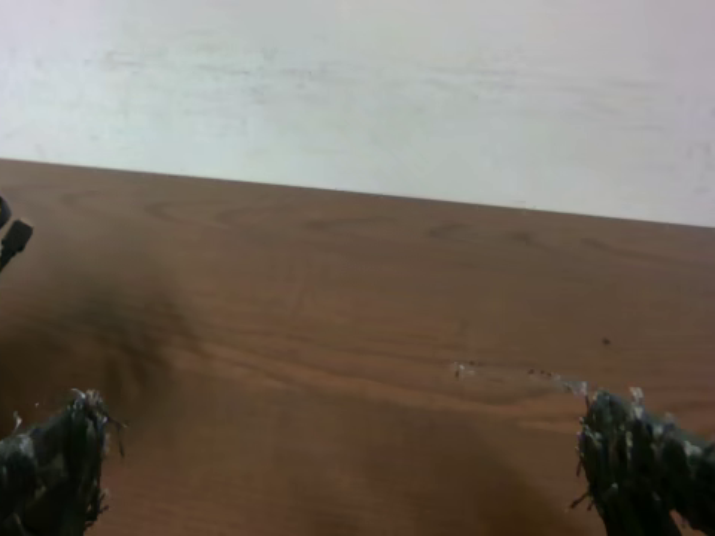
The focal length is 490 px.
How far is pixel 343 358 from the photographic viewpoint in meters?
0.35

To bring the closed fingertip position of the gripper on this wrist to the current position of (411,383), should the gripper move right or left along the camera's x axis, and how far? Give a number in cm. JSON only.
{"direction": "right", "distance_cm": 4.2}

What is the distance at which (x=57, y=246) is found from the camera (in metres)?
0.46

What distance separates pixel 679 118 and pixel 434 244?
0.942 feet

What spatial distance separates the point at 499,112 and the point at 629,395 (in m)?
0.33

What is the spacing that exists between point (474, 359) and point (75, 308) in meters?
0.32

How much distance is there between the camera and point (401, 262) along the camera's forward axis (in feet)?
1.53

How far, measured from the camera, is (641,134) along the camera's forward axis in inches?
20.71

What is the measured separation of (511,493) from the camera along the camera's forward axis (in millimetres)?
266

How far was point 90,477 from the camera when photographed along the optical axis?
88mm

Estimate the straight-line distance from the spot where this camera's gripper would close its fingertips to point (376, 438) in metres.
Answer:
0.21

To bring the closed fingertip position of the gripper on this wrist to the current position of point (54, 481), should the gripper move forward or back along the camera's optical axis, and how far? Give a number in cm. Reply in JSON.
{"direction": "back", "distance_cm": 1.7}

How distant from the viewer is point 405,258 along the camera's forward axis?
47.5 cm

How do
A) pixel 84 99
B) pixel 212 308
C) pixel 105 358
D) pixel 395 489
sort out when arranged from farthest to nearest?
1. pixel 84 99
2. pixel 212 308
3. pixel 105 358
4. pixel 395 489

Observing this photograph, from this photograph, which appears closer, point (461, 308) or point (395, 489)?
point (395, 489)

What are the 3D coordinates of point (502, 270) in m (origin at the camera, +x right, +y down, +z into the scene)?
(0.136, 0.002, 0.464)

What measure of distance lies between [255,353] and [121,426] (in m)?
0.10

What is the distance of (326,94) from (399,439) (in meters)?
0.40

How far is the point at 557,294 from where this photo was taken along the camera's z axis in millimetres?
434

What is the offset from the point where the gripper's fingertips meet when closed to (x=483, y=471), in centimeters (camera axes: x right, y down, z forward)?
(7.6, 8.1, 18.2)

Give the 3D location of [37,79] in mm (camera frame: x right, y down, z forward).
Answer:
(-411, -242, 593)

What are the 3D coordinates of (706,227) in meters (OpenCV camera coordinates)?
(0.393, -0.046, 0.562)

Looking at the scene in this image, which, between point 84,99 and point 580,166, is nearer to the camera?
point 580,166

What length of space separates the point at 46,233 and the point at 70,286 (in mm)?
122

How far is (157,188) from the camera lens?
590mm

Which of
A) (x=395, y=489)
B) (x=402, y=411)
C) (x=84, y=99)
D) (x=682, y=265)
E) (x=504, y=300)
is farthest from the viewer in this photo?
(x=84, y=99)
